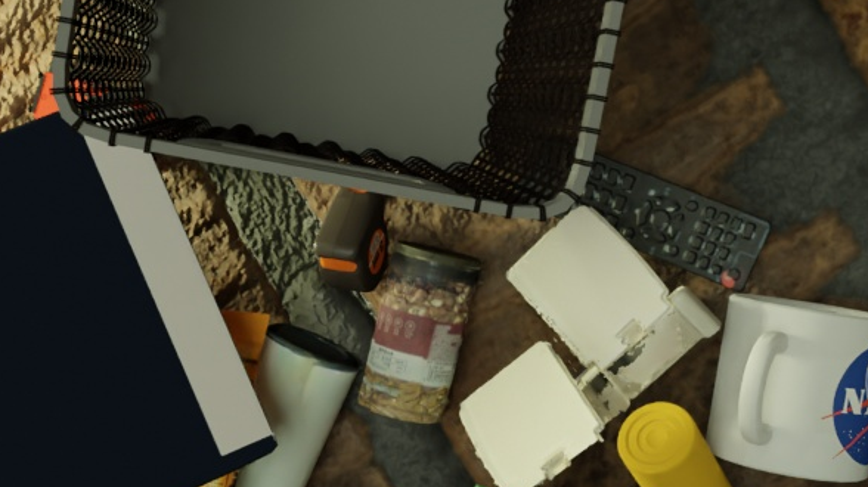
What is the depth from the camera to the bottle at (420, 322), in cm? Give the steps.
Edge pixels: (433, 248), (389, 418)
True size across the view ≈ 11.0 cm
Size in pixels = √((433 - 389)² + (418 - 248)²) = 176 px
Focal length ≈ 1350 px
Depth = focal length × true size / size in pixels = 1350 × 11.0 / 176 = 84.4 cm
